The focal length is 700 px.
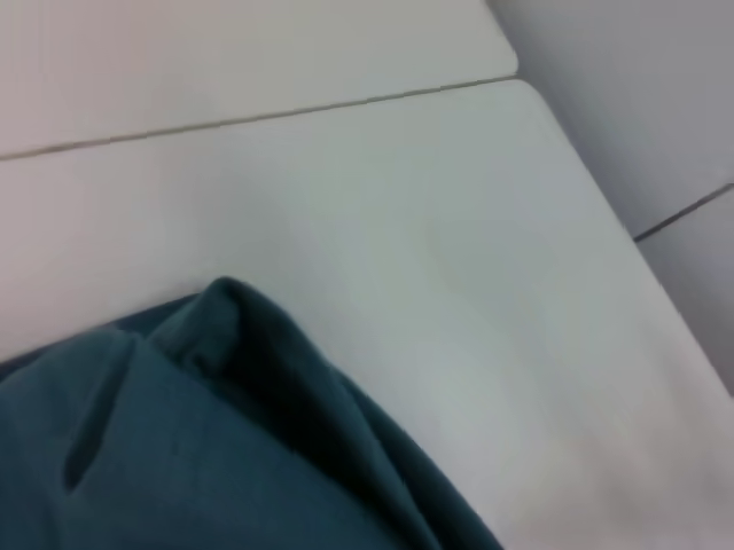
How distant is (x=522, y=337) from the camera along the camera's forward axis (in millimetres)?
524

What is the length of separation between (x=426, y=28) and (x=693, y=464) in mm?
435

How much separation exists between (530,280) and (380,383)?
18.6cm

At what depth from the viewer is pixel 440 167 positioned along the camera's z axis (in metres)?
0.559

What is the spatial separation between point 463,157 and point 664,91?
0.203 meters

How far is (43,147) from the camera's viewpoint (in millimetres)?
382

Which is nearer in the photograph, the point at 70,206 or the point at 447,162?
the point at 70,206

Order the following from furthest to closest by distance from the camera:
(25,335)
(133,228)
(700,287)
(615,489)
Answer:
1. (700,287)
2. (615,489)
3. (133,228)
4. (25,335)

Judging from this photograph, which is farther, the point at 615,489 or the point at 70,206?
the point at 615,489

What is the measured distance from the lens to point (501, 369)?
498 millimetres

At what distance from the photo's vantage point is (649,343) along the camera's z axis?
0.609 meters

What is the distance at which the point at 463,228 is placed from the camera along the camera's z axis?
54.1cm

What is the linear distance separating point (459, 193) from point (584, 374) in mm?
171

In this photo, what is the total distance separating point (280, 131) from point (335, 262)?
102 mm

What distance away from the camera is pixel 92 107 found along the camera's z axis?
409mm

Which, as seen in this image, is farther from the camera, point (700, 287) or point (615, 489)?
point (700, 287)

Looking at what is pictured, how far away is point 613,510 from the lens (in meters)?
0.496

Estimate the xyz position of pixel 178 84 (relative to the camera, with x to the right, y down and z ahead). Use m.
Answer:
(-0.116, -0.126, 0.451)

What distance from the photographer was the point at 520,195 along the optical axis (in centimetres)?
60.0

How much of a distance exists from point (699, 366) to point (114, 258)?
0.514 meters

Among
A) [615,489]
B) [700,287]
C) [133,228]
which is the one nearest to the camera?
[133,228]

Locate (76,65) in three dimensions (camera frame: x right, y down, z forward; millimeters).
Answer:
(-167, -126, 415)

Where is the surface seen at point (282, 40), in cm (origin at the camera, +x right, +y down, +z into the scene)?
(-5.7, -17.8, 52.1)
